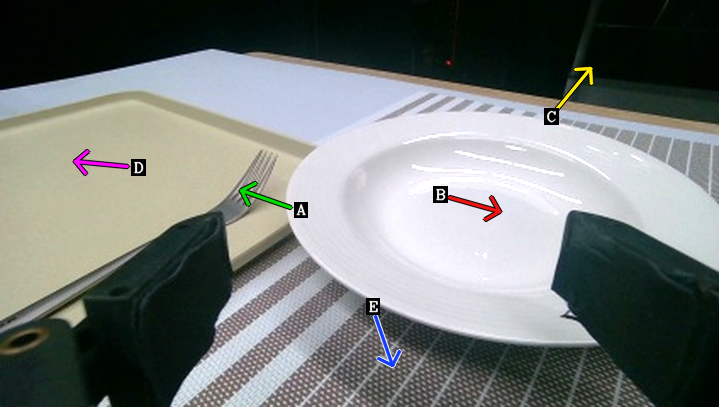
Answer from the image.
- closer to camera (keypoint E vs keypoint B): Keypoint E
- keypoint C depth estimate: 150.3 cm
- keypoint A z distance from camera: 24.9 cm
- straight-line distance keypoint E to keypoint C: 176.2 cm
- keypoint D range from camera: 31.2 cm
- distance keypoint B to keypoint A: 16.7 cm
